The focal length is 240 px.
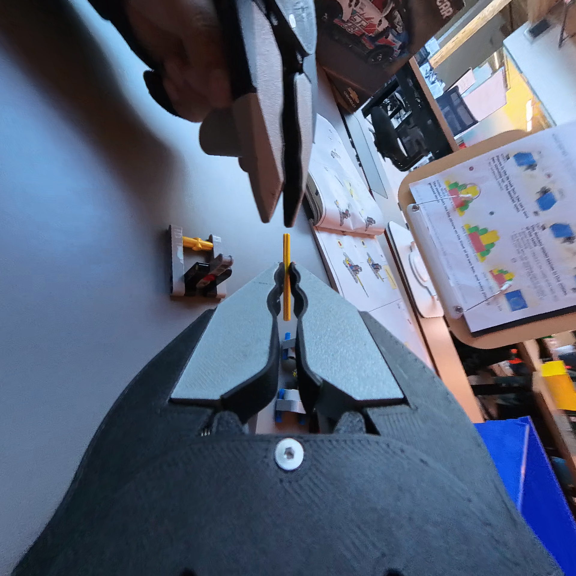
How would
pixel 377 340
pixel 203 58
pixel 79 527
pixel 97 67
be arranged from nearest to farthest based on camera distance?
pixel 79 527 → pixel 377 340 → pixel 203 58 → pixel 97 67

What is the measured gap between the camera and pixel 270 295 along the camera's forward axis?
0.343 ft

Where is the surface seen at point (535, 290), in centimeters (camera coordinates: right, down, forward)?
(39.8, 0.4, 38.8)

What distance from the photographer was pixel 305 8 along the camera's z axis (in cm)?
15.5

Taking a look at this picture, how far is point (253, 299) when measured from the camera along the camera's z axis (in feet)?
0.334

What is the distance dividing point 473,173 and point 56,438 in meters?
0.599

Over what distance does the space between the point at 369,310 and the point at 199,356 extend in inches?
11.91

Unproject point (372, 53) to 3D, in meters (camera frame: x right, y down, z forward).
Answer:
(0.197, -0.544, 0.562)

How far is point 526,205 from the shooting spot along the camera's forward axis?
40.0cm

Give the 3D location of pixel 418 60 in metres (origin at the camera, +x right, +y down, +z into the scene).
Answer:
(1.916, -3.348, 3.551)

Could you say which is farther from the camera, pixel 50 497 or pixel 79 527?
pixel 50 497

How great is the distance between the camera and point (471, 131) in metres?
3.783

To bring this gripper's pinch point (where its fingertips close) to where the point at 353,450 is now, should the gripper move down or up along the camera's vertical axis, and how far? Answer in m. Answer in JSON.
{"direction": "down", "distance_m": 0.048}

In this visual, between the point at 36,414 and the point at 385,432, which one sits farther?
the point at 36,414

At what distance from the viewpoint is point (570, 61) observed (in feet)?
15.349

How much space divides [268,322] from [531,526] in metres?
0.546

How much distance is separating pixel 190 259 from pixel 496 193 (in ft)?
1.664

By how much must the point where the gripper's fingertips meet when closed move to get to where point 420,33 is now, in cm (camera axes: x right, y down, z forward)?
(28.6, -53.5, 36.9)

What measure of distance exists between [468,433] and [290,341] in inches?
6.15

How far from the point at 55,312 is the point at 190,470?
0.131 metres

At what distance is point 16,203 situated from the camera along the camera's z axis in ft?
0.426

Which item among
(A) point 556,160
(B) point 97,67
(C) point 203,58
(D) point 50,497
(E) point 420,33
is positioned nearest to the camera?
(D) point 50,497

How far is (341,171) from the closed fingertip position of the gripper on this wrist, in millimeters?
347

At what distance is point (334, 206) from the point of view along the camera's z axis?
32.9 cm

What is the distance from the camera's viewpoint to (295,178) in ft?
0.542

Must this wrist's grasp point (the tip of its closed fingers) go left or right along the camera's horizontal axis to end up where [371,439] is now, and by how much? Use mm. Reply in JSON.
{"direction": "right", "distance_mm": 18}

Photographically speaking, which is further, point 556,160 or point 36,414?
point 556,160
